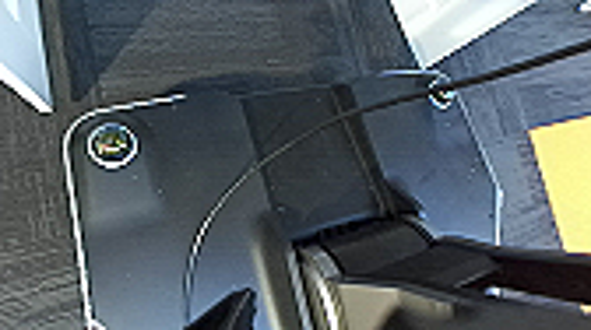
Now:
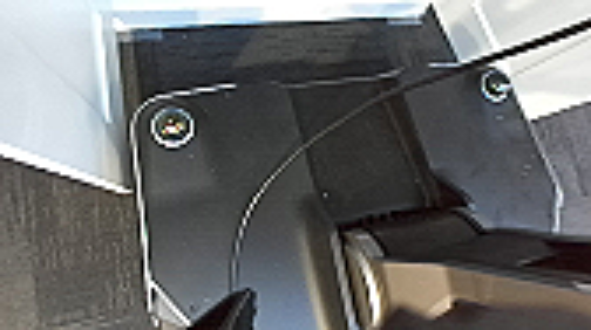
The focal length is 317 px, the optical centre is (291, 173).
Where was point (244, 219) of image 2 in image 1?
[195, 244]
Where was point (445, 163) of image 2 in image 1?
[397, 171]
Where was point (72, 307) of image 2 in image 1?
out of view
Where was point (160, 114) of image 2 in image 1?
[96, 131]
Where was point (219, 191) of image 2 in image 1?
[168, 213]
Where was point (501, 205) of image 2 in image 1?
[449, 209]
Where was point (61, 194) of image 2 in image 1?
out of view
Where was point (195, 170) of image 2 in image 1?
[139, 192]
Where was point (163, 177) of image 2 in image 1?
[103, 202]
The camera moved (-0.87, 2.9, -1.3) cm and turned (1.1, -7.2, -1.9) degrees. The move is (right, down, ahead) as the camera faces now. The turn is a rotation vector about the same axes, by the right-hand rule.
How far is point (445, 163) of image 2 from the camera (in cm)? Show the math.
In image 1: (397, 171)
Lens distortion: small
Without the rotation = (397, 171) rotated by (-1.1, 7.2, 1.9) degrees = (443, 182)
Shift in y = 182 − 163 = 19 px
Pixels from centre = 182 − 173 = 9 px
Depth = (focal length × move down − pixels from centre × move ahead) / shift = (317 × 2.9 − 9 × (-1.3)) / 19 = (919.3 − (-11.7)) / 19 = 931 / 19 = 49.0 cm
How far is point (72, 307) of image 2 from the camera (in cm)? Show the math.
In image 1: out of view, so can't triangulate
Depth ≈ 57.9 cm
